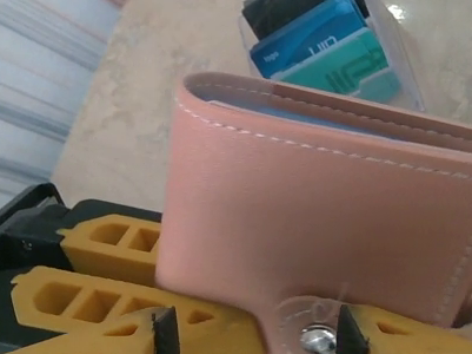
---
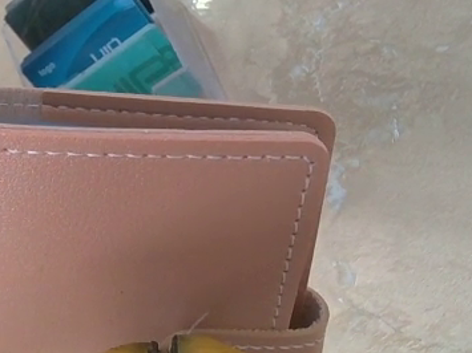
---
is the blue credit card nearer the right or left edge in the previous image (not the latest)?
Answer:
right
